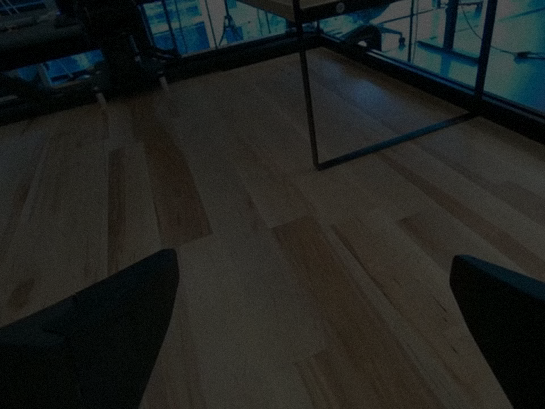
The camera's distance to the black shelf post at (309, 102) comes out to 32.9 cm.
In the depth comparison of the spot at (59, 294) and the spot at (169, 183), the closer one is the spot at (59, 294).
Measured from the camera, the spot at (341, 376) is 19.9 cm away.
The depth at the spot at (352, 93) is 50.8 cm.
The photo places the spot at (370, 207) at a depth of 31.0 cm.
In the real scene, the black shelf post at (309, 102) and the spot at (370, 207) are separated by 10.8 cm, point to point.
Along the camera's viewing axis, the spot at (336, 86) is 53.6 cm out.
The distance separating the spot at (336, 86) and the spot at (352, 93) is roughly 3.8 cm.
